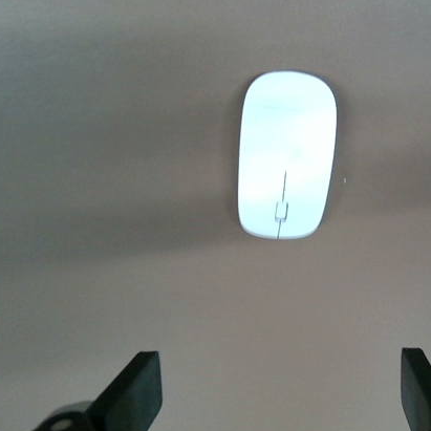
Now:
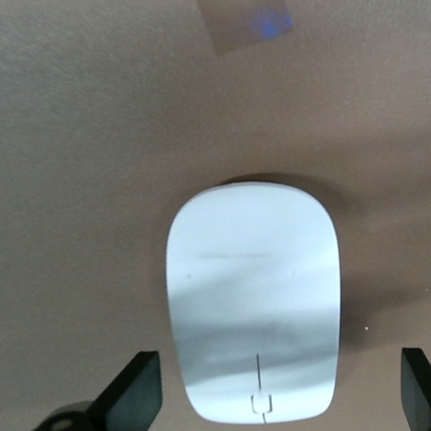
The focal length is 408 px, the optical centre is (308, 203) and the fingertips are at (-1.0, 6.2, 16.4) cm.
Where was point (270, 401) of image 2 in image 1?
[286, 208]
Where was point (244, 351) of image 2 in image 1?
[278, 168]
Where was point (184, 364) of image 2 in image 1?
[243, 174]
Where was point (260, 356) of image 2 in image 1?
[287, 172]
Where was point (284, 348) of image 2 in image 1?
[301, 168]
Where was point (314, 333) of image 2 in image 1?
[319, 161]
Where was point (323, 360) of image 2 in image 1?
[321, 184]
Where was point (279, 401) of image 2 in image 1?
[291, 211]
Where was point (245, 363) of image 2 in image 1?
[277, 177]
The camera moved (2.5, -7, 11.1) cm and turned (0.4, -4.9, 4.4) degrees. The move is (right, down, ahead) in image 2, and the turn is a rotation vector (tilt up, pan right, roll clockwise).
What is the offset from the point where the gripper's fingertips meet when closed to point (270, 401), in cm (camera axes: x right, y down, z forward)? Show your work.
Match in image 1: (286, 208)
Lens distortion: small
Corrected for the turn = (286, 208) rotated by (-0.4, 4.9, -4.4) degrees = (321, 211)
Parallax in y = 211 - 401 = -190 px
Pixels from centre = 211 - 203 = 8 px
Depth = (focal length * move down - pixels from centre * move ahead) / parallax = (408 * (-7) - 8 * 11.1) / (-190) = (-2856 - 88.8) / (-190) = -2944.8 / (-190) = 15.5 cm
Right of the camera = (x - centre x) * depth / focal length = (270 - 308) * 15.5 / 408 = -1.4 cm
Down from the camera = (y - centre y) * depth / focal length = (401 - 203) * 15.5 / 408 = 7.5 cm
Offset = (right, down, depth) - fingertips = (-1.4, 7.5, 15.5) - (-1.0, 6.2, 16.4) = (-0.4, 1.3, -0.9) cm
Between the fingers? maybe
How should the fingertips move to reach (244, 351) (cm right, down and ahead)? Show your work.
Match in image 1: (278, 168)
Lens distortion: small
Corrected for the turn = (278, 168) rotated by (-0.4, 4.9, -4.4) degrees = (310, 172)
Parallax in y = 172 - 351 = -179 px
Pixels from centre = 172 - 203 = -31 px
Depth = (focal length * move down - pixels from centre * move ahead) / parallax = (408 * (-7) - (-31) * 11.1) / (-179) = (-2856 - (-344.1)) / (-179) = -2511.9 / (-179) = 14.0 cm
Right of the camera = (x - centre x) * depth / focal length = (244 - 308) * 14.0 / 408 = -2.2 cm
Down from the camera = (y - centre y) * depth / focal length = (351 - 203) * 14.0 / 408 = 5.1 cm
Offset = (right, down, depth) - fingertips = (-2.2, 5.1, 14.0) - (-1.0, 6.2, 16.4) = (-1.2, -1.1, -2.4) cm
Between the fingers? maybe
